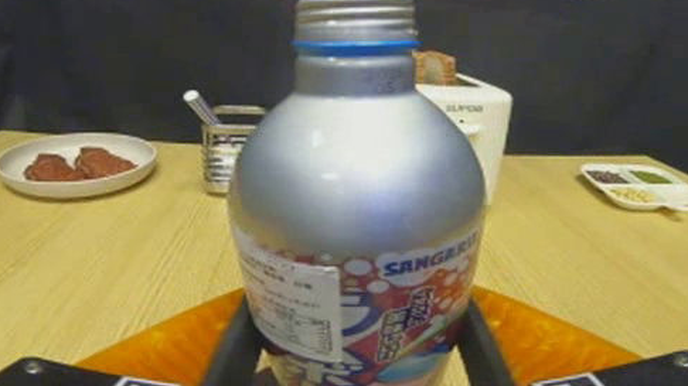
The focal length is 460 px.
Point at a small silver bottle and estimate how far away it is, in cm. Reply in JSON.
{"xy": [354, 208], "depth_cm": 9.1}
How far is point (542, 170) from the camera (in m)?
0.643
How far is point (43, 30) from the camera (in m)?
0.726
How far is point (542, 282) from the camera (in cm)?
34.0
